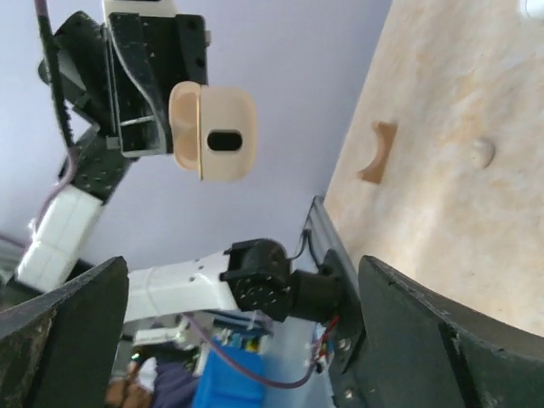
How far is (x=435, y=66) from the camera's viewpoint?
0.453 meters

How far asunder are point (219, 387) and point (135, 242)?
33.1 cm

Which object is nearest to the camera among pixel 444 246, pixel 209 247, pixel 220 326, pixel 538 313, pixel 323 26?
pixel 538 313

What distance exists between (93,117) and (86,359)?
1.063 feet

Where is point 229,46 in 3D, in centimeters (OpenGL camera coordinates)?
(-7.4, 27.4, -71.2)

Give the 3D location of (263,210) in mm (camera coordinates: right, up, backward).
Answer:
(-17, -13, -822)

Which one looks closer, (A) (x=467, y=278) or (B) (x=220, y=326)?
(A) (x=467, y=278)

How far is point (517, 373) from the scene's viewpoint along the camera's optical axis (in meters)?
0.063

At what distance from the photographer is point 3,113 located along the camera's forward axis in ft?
2.448

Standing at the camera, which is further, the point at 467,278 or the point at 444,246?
the point at 444,246

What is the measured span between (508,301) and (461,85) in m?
0.214

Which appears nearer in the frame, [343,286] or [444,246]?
[444,246]

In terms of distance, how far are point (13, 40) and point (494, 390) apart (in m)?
0.866

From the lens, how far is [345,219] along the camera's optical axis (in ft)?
2.046

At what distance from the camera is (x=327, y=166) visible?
79.8cm

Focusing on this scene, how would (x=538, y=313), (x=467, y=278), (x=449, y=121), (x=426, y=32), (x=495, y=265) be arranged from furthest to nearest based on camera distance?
(x=426, y=32)
(x=449, y=121)
(x=467, y=278)
(x=495, y=265)
(x=538, y=313)

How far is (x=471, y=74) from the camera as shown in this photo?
378mm

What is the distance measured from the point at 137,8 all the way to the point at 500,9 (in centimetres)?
30.1

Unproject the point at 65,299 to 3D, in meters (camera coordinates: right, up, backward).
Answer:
(-0.049, -0.023, -0.095)

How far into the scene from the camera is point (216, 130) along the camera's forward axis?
215 mm

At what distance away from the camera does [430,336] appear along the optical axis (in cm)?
9.2

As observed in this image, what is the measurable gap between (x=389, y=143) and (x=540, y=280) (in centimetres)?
29.4

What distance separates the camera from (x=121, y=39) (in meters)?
0.276
